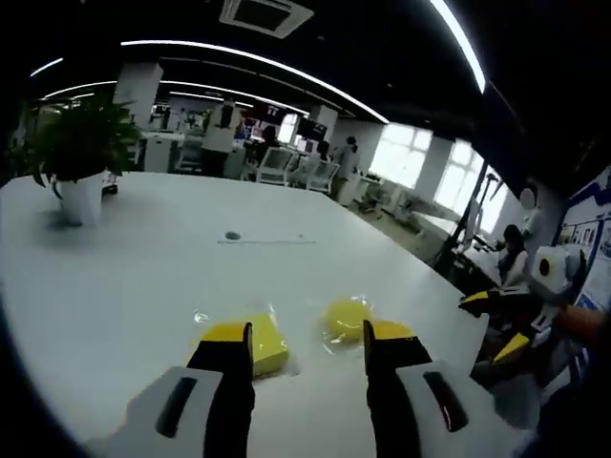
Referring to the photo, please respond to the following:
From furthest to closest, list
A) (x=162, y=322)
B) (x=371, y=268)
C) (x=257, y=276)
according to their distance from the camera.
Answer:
(x=371, y=268) > (x=257, y=276) > (x=162, y=322)

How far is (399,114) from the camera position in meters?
4.499

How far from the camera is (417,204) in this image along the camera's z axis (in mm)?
4499

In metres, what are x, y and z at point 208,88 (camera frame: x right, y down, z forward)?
(-3.140, -4.426, 4.592)

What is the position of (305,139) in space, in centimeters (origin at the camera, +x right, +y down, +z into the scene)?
(-7.7, -171.6, 359.5)

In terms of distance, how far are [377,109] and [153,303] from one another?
5.965 m

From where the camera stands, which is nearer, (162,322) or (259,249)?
(162,322)

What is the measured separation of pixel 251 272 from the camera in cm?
40.8

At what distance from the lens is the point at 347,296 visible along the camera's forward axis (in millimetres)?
430

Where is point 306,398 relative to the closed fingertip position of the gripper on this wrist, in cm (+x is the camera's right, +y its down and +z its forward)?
(0.0, 16.9, 7.2)

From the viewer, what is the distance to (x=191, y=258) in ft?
1.230

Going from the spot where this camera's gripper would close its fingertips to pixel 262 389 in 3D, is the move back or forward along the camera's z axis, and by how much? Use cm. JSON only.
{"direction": "forward", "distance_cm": 6.7}

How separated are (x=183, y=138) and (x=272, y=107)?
1568 mm

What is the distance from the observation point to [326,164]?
10.292ft

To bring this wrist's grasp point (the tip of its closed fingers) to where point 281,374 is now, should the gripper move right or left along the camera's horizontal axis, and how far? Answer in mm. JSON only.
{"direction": "left", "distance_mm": 35}

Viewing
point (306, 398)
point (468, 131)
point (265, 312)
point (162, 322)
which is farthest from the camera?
point (468, 131)

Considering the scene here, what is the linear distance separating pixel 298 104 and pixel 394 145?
3667 mm

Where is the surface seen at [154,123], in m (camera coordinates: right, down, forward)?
(-3.934, -2.699, 3.463)

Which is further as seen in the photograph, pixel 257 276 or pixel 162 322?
pixel 257 276

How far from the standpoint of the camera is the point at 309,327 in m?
0.319

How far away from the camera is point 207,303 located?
0.291 meters

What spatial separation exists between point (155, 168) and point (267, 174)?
5.660 ft

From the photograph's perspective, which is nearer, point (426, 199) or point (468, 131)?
point (468, 131)

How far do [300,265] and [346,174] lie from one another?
3453 millimetres

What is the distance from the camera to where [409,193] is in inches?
185.80

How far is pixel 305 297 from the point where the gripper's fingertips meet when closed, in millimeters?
278

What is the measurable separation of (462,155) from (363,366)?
536.4 centimetres
